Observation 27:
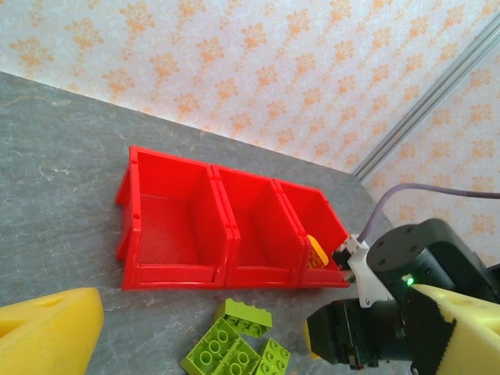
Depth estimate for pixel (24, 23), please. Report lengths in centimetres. 49.0 cm
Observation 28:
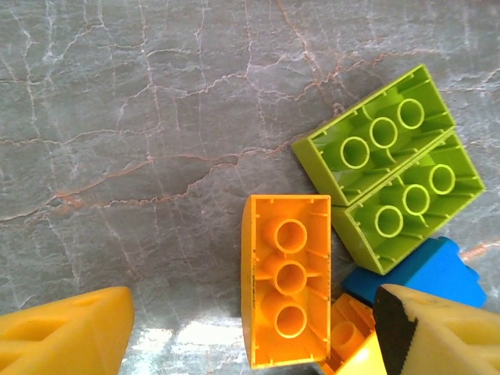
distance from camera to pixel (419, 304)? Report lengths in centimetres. 7.6 cm
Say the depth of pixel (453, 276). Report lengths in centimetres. 12.1 cm
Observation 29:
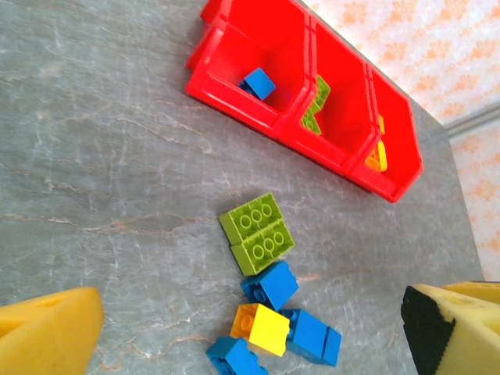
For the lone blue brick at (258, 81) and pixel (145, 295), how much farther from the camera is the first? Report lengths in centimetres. 11.7 cm
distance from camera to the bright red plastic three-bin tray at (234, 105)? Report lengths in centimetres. 32.8 cm
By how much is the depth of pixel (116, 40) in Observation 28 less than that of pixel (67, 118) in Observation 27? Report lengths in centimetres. 37.6 cm
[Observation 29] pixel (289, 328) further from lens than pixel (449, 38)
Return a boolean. false
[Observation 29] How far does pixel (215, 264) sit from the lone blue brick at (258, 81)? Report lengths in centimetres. 21.5 cm
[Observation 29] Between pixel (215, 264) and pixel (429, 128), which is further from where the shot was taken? pixel (429, 128)
